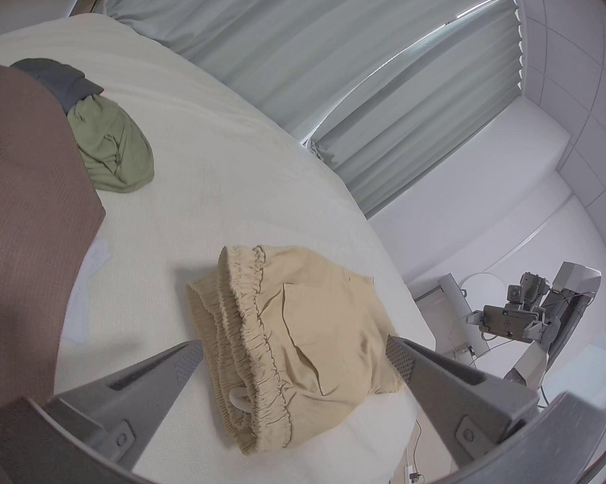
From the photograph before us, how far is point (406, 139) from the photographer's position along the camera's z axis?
1542 mm

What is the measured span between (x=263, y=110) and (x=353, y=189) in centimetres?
113.9

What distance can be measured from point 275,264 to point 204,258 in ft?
0.28

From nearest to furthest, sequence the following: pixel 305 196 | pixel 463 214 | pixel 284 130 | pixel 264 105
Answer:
pixel 305 196 < pixel 264 105 < pixel 284 130 < pixel 463 214

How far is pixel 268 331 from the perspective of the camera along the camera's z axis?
0.14 m

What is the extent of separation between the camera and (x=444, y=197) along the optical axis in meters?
1.83

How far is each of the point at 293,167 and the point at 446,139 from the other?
1.89m

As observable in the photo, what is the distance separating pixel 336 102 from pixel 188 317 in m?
1.40

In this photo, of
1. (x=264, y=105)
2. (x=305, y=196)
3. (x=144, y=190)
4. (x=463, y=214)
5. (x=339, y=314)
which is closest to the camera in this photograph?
(x=144, y=190)

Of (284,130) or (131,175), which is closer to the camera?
(131,175)

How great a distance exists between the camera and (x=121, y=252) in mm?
128

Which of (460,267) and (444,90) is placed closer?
(444,90)

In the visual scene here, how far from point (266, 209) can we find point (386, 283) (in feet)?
1.84

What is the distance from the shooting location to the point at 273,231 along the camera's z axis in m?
0.33

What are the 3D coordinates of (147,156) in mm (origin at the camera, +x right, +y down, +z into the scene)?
(-174, -98, 173)

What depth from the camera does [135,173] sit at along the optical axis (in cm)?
15.6

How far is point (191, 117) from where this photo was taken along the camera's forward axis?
335mm

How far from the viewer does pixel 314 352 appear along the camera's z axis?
0.609 feet

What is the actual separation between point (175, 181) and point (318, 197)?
52.1 centimetres

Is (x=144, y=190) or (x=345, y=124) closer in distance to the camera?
(x=144, y=190)

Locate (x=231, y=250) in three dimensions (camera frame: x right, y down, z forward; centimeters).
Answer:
(-5.2, 0.6, 13.7)

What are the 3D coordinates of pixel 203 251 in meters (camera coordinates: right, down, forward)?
(-0.108, 0.011, 0.200)

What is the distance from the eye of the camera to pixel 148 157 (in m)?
0.17
